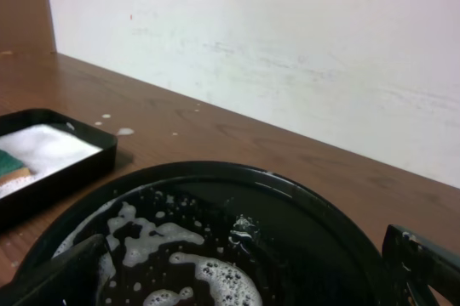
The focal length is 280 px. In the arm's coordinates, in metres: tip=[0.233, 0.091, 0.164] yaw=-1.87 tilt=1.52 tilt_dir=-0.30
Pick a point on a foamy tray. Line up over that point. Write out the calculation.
Foamy tray: pixel (224, 170)
Spot straight below the gripper: below the picture
Offset right in the picture ≈ -0.003 m
Offset up in the picture ≈ 0.298 m
Picture right, in the arm's axes = (cos(yaw), sin(yaw)) = (cos(-1.87), sin(-1.87)) = (-0.295, -0.956)
Picture up, in the arm's axes = (-sin(yaw), cos(yaw)) = (0.956, -0.295)
Move = offset right · picture right + offset up · picture up = -0.003 · (-0.295, -0.956) + 0.298 · (0.956, -0.295) = (0.286, -0.085) m
New position = tip + move = (0.233, 0.091) + (0.286, -0.085) = (0.519, 0.006) m
Length of the move = √(0.286² + (-0.085)²) = 0.298 m
Lined up before moving (within 0.02 m)? 0.298 ≥ 0.02, so no
